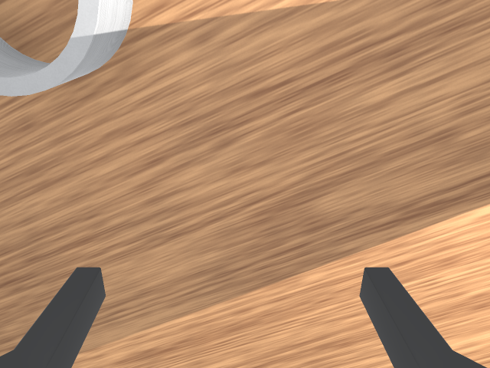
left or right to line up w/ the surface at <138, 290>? Left.
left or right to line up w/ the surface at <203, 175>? Left.
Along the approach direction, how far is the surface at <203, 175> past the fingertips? 12.5 centimetres.
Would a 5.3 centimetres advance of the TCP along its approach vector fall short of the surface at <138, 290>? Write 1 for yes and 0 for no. 1
